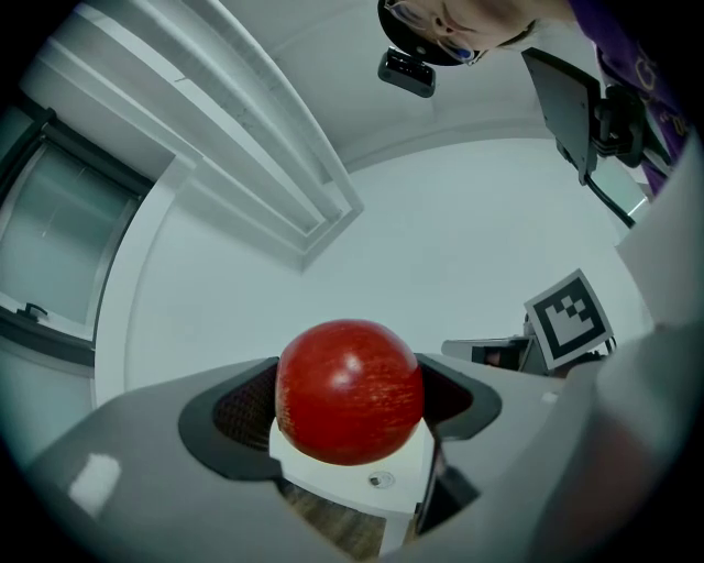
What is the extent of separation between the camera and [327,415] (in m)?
0.061

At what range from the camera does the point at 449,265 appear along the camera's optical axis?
32.28 inches

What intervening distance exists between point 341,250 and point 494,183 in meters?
1.175

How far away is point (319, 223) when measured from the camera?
4.503 ft

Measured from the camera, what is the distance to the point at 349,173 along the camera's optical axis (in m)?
1.446

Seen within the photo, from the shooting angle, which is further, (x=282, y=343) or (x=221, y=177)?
(x=282, y=343)

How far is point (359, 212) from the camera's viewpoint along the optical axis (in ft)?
4.016

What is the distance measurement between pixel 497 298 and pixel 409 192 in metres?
0.877

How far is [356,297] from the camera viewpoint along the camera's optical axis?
1.008 m

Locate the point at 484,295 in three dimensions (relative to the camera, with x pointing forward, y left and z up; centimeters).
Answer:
(68.9, -65.7, -7.3)

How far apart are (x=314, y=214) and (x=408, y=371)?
140.9cm

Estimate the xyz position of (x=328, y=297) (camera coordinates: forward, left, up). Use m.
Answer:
(1.098, 0.153, -0.114)

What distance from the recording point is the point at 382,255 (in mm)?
1021

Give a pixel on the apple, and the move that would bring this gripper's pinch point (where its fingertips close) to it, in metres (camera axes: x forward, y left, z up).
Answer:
[350,390], offset (-0.045, 0.008, 0.005)

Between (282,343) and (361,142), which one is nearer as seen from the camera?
(282,343)

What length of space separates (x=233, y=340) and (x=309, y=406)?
0.875m

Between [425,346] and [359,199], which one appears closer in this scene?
[425,346]

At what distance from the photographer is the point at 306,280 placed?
123.1cm
